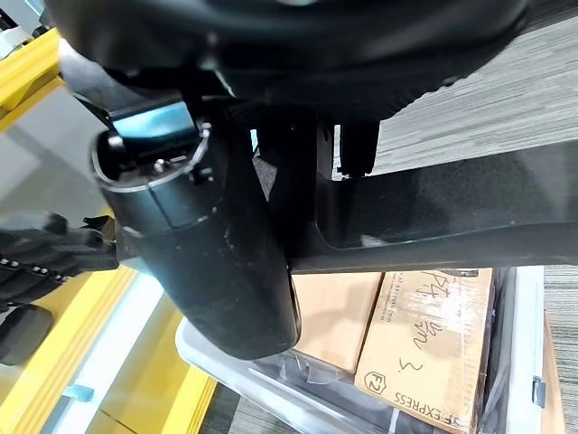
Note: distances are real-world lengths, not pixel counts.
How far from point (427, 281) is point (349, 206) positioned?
0.41 metres

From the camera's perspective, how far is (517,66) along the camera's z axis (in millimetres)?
1195

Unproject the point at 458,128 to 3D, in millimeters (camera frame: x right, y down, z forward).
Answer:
(726, -401, 1169)

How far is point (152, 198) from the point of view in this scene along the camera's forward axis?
0.05 m

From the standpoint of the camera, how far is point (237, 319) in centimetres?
6.8

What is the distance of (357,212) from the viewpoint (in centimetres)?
7.1

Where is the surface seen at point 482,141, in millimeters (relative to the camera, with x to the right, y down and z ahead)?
(748, -312, 1053)

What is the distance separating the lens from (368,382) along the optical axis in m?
0.40

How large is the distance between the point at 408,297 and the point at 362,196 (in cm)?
41.1

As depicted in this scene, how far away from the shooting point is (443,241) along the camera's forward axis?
60mm

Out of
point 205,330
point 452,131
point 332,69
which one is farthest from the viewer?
point 452,131

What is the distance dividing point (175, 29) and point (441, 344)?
435 millimetres

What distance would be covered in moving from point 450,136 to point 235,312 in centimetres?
135.7

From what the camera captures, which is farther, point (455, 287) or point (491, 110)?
point (491, 110)

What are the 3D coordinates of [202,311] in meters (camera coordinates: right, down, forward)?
(-0.020, 0.021, 0.066)

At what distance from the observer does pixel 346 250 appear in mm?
66

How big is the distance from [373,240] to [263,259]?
0.03 meters

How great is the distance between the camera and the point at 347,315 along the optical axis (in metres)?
0.50

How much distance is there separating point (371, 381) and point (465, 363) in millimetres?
126

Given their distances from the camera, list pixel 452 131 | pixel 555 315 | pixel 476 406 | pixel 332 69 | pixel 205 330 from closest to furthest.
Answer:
pixel 332 69 < pixel 205 330 < pixel 476 406 < pixel 555 315 < pixel 452 131

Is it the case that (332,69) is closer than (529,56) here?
Yes

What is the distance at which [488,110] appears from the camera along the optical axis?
1.13 meters

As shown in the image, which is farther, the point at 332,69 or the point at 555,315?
the point at 555,315
